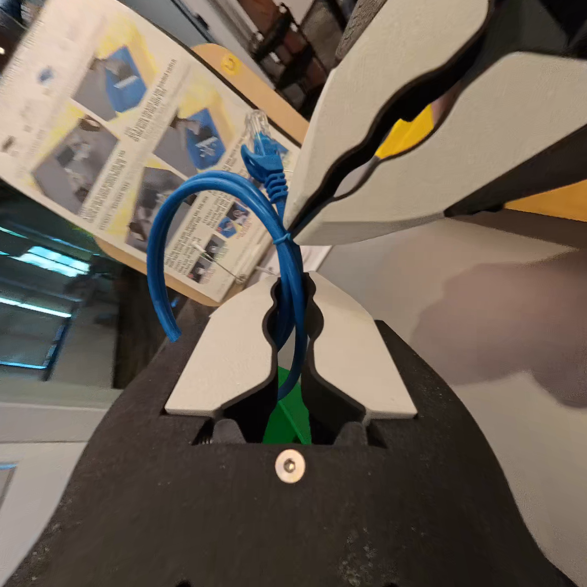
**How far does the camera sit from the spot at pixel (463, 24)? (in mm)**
66

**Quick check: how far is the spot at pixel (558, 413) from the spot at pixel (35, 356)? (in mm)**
4958

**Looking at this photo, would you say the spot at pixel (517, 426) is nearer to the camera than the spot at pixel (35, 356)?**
yep

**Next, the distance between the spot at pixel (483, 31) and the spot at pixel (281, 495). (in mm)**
121

